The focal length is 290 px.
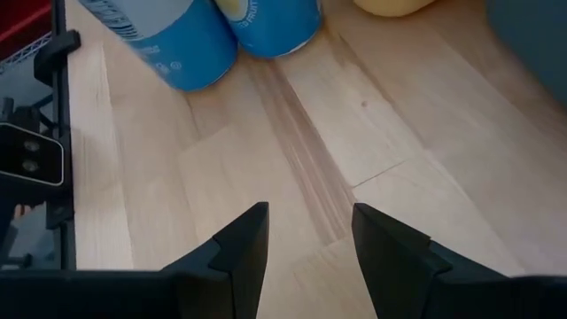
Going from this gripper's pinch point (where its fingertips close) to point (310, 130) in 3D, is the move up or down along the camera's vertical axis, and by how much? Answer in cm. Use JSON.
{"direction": "up", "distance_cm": 3.7}

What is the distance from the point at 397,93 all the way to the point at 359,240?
105 millimetres

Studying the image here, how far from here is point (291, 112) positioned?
0.605 feet

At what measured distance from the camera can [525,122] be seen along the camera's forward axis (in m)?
0.141

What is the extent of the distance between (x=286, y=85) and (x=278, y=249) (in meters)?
0.106

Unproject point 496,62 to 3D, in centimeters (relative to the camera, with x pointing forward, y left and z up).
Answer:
(15.7, -11.7, 5.5)

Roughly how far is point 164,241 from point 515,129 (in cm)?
20.3

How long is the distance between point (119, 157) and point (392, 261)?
210 mm

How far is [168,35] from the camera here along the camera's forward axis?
16.5 cm

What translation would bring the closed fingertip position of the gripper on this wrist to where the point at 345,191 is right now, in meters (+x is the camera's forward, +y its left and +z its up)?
(0.046, -0.023, 0.002)

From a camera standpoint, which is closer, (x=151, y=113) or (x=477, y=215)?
(x=477, y=215)

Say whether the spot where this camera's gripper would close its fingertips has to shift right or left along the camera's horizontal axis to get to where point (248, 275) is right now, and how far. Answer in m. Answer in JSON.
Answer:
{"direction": "left", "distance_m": 0.019}

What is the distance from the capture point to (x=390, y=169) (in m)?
0.153

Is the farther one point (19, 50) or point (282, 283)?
point (19, 50)

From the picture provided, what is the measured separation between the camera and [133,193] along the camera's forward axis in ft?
0.653

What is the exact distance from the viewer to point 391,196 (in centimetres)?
14.7

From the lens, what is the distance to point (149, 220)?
0.187 metres

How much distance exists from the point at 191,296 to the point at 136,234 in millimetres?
170

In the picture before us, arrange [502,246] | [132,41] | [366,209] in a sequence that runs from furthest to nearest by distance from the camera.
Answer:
[132,41]
[502,246]
[366,209]

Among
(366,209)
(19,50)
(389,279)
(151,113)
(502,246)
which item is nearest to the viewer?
(389,279)

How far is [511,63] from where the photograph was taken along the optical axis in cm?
15.4

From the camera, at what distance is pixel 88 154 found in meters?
0.228

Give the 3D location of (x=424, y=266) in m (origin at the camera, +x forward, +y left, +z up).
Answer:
(0.061, -0.030, -0.022)

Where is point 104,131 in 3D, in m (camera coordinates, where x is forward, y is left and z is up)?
(0.232, 0.145, 0.025)

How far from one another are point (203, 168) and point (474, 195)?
15.4 centimetres

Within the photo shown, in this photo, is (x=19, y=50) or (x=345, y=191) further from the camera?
(x=19, y=50)

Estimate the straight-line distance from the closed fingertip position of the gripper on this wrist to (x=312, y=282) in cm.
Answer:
5.4
